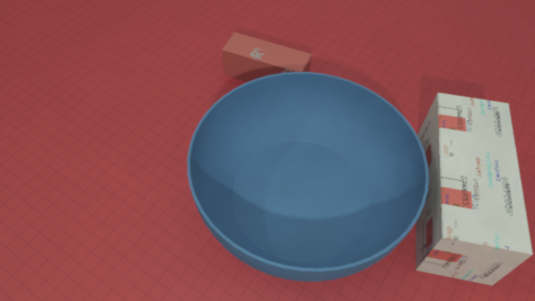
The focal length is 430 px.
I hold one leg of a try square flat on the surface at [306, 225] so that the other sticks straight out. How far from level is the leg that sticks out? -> 90°
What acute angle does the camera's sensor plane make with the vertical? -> 54°
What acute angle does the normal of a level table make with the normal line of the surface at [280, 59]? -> 0°
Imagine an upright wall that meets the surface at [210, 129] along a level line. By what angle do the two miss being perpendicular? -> 82°
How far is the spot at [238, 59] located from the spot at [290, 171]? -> 10.1 cm
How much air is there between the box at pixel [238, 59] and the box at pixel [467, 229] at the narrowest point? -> 9.3 cm
